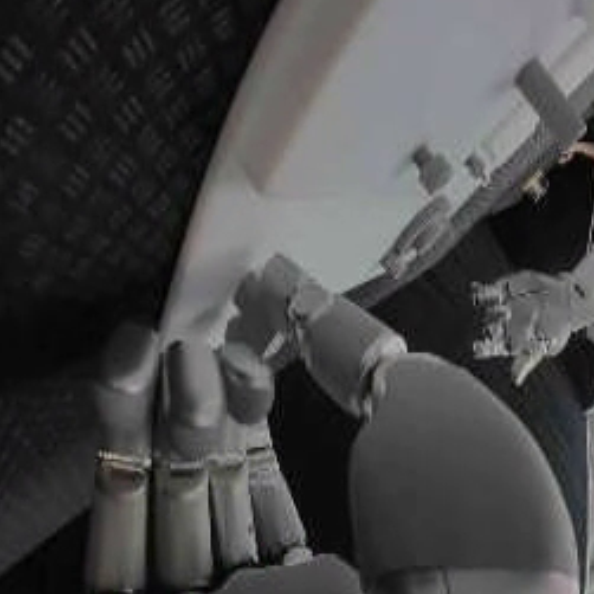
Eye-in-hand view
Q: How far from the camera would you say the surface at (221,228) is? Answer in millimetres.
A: 102 millimetres
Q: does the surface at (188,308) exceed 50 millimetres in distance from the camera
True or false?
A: True
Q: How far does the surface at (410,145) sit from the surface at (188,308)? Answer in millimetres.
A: 99 millimetres
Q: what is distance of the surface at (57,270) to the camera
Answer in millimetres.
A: 72 millimetres
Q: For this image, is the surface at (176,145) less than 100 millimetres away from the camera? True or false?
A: True
